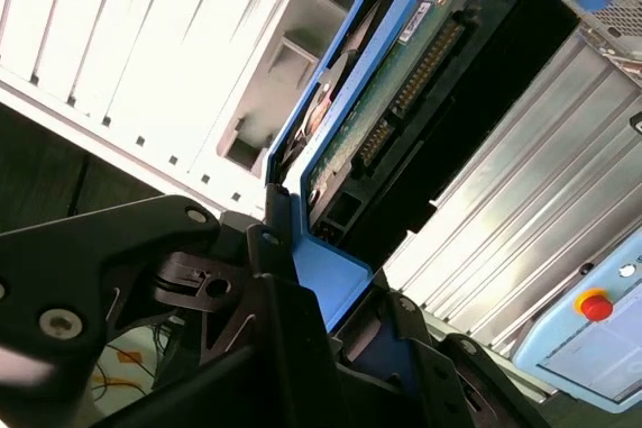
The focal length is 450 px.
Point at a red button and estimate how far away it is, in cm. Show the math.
Location: (595, 308)
Edges: (587, 317), (606, 298)
Size in the image = sqrt((606 - 587)**2 + (317 - 298)**2) = 27 px
Real size ~ 3.0 cm
Distance from the camera = focal length * real size / size in the image = 450 * 3.0 / 27 = 50.0 cm
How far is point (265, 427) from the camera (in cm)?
7.2
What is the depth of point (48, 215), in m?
1.470
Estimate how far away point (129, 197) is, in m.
1.411
